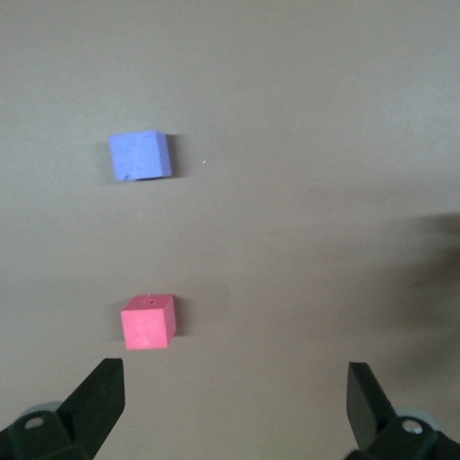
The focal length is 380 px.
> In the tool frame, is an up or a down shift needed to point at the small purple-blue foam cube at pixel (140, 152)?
up
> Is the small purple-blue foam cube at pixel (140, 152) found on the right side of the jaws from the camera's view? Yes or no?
no
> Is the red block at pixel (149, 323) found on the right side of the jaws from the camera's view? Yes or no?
no
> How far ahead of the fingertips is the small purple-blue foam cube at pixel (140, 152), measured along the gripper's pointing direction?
13.2 inches
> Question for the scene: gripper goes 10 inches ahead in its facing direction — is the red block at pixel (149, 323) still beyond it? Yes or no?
yes
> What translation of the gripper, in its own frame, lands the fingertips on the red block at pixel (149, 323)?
left 5.7 inches, then down 3.4 inches, then forward 14.3 inches
